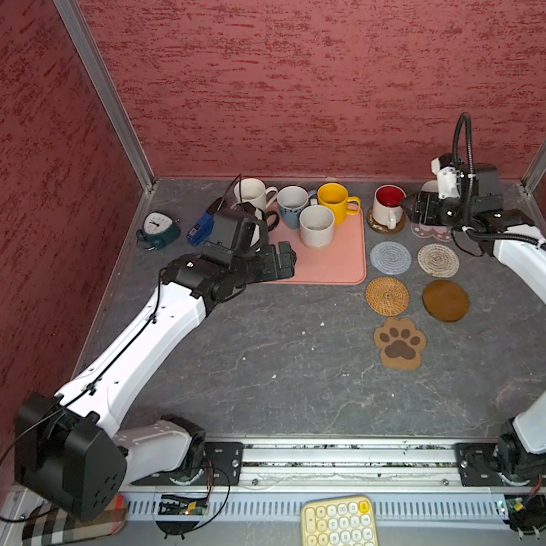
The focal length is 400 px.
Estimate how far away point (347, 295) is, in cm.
99.4
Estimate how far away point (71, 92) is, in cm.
90.4
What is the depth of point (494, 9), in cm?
86.3
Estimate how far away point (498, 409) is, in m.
0.827
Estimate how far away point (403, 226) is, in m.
1.127
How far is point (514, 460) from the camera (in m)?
0.672
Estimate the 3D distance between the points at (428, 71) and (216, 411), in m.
0.904
